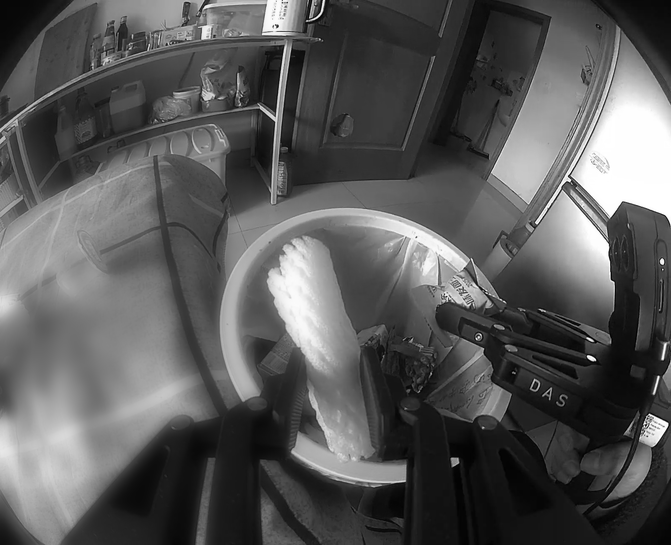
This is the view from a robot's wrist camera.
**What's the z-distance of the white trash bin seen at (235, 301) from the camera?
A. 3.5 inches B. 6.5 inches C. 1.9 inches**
B.

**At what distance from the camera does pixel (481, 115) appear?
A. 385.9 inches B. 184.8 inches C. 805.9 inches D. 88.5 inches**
D.

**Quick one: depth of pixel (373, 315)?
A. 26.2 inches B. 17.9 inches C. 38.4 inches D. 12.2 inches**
D.

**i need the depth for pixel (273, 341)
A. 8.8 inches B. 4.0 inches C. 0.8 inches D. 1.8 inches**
A.

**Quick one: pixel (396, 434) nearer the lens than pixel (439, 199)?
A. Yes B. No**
A.

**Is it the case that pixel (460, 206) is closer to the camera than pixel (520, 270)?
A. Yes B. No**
B.

